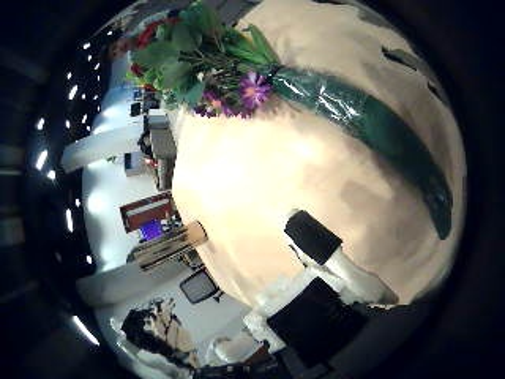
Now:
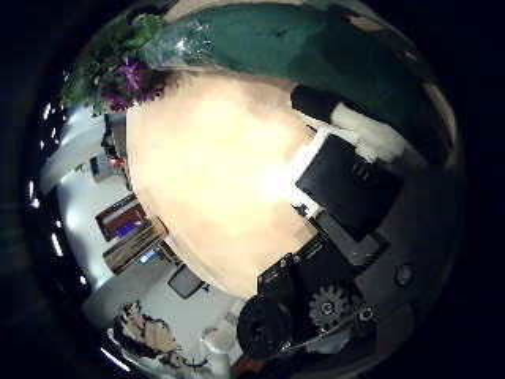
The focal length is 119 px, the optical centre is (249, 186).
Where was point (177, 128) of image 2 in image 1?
[267, 151]
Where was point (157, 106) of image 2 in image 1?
[239, 124]
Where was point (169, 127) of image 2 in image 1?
[256, 147]
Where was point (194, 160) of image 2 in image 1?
[283, 182]
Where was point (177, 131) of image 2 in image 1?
[267, 154]
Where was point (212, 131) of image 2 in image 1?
[310, 163]
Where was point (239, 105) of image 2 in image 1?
[340, 149]
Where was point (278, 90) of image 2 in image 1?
[369, 147]
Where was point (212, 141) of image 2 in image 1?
[309, 170]
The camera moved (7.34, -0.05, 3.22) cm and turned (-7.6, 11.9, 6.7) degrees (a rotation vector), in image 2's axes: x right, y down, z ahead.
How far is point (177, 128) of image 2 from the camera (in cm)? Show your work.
Same point in image 1: (267, 151)
Lens distortion: too large to triangulate
Depth ~ 12.4 cm
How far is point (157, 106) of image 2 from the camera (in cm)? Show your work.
Same point in image 1: (239, 124)
Lens distortion: too large to triangulate
Depth ~ 12.9 cm
